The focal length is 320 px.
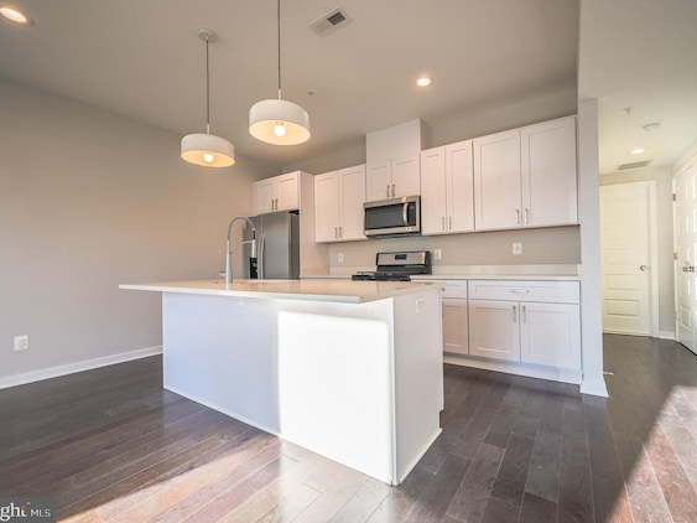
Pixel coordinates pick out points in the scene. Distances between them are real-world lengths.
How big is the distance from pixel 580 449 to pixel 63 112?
5.00 m

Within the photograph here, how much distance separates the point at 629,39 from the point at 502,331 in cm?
221

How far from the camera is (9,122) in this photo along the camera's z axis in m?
3.00

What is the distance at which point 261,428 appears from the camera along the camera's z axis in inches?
79.5

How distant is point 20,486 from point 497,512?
7.05 ft

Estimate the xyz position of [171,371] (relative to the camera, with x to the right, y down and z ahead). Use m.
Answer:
(-1.43, 0.90, 2.70)

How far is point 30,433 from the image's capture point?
2.09 meters

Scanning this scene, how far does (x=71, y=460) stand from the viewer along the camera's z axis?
1.78 metres

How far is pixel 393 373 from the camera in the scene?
1442mm

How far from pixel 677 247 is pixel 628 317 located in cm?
107

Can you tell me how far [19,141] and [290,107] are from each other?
2.92m

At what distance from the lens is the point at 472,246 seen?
3528 mm

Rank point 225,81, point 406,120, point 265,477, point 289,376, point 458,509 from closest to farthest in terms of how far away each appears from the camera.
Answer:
point 458,509
point 265,477
point 289,376
point 225,81
point 406,120

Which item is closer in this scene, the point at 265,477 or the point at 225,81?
the point at 265,477

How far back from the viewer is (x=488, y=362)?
9.74ft

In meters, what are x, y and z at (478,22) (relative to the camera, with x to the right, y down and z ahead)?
(0.92, -1.67, 2.18)

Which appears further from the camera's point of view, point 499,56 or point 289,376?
point 499,56

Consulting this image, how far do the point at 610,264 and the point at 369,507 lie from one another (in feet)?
15.2

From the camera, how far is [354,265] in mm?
4545

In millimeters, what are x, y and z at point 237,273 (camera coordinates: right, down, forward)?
(-1634, 174, 4846)

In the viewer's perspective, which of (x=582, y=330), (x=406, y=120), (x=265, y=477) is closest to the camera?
(x=265, y=477)

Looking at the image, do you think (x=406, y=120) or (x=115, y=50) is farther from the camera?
(x=406, y=120)

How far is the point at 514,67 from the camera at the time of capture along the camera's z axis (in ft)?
8.72
